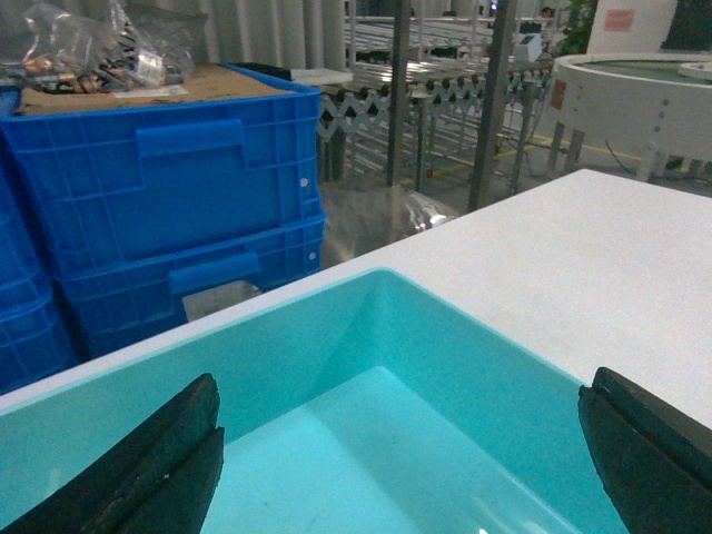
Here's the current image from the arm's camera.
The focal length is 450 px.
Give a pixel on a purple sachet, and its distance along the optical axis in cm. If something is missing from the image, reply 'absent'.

absent

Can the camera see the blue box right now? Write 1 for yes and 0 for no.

1

